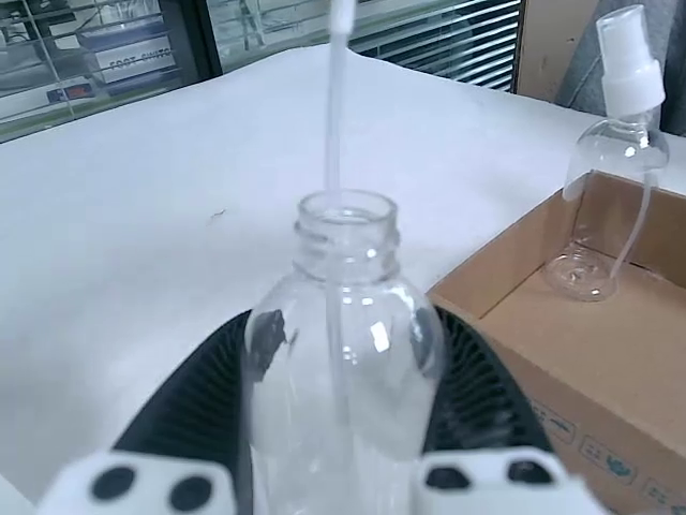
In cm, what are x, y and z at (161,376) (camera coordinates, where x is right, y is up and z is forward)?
(-10.3, -6.3, 26.0)

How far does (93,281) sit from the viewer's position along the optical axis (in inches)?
12.85

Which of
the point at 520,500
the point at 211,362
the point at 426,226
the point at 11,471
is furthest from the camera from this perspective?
the point at 426,226

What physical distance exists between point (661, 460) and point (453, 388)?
111 millimetres

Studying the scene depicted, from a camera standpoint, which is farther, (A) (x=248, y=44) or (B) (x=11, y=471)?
(A) (x=248, y=44)

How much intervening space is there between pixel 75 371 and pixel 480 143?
36.9 cm

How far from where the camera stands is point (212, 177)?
0.433m

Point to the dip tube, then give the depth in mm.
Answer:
(338,97), 534 mm

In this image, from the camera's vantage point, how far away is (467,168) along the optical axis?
0.415 meters

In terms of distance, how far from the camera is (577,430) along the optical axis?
0.183 metres

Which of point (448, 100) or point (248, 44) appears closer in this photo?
point (448, 100)

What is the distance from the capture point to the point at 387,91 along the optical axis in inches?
22.64

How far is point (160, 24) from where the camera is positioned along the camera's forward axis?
623 millimetres

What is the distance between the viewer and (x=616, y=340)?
0.255 m

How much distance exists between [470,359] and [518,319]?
0.176 meters

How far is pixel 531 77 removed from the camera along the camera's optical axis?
0.961 meters

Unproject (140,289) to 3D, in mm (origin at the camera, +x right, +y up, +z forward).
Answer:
(-139, -20, 318)

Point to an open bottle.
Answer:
(345, 230)

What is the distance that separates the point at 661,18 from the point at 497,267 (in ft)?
0.999
